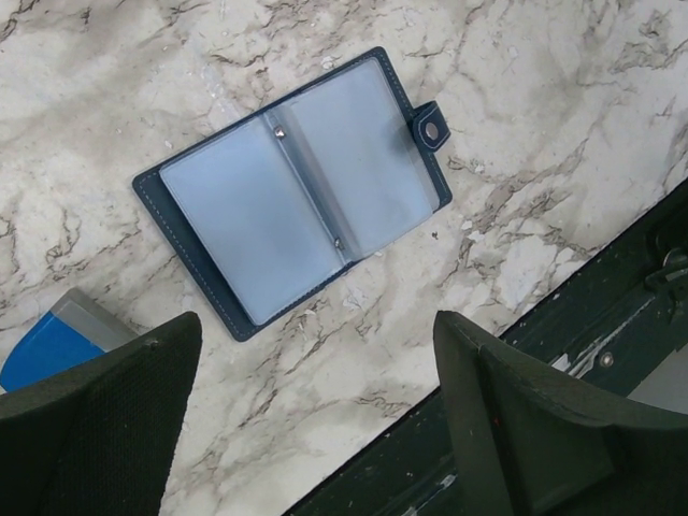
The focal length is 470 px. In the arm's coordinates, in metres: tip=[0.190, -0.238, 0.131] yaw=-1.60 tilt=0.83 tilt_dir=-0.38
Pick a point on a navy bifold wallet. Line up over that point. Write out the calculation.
Navy bifold wallet: at (292, 194)
Spot straight below the gripper: (251, 277)
Gap right in the image ≈ 0.024 m
Gap up in the image ≈ 0.045 m
Image right, in the arm's axes = (cos(yaw), sin(yaw)) = (cos(-1.60), sin(-1.60)) = (-0.029, -1.000)
Image up, in the arm's axes = (-sin(yaw), cos(yaw)) = (1.000, -0.029)
Move = gap right × image right + gap up × image up = 0.024 × (-0.029, -1.000) + 0.045 × (1.000, -0.029) = (0.044, -0.025) m
New position = tip + move = (0.190, -0.238) + (0.044, -0.025) = (0.234, -0.263) m
Distance to move = √(0.044² + (-0.025)²) = 0.051 m
Lined up to begin with (within 0.02 m)? 0.051 ≥ 0.02, so no
